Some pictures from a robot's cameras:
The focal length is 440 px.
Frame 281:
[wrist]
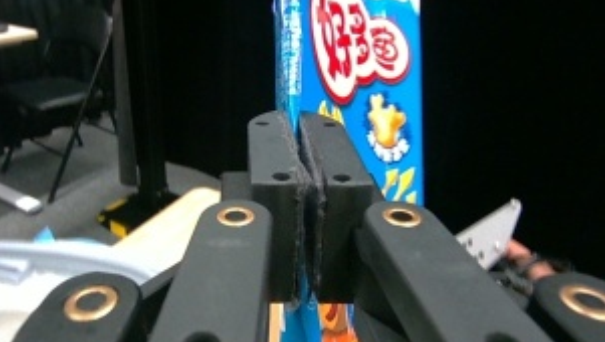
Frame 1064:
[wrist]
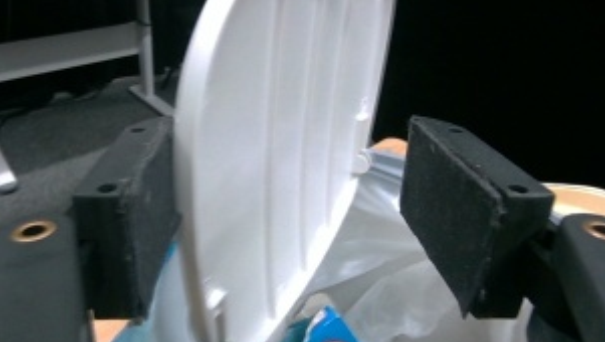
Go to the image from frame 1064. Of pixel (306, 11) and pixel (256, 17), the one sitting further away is pixel (306, 11).
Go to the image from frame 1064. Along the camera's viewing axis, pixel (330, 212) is 9.4 inches out.
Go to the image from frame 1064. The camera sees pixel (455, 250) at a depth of 3.6 inches.
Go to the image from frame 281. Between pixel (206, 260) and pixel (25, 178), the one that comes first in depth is pixel (206, 260).
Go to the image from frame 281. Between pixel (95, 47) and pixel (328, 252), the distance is 86.2 inches.
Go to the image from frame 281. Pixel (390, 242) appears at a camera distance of 2.8 inches.
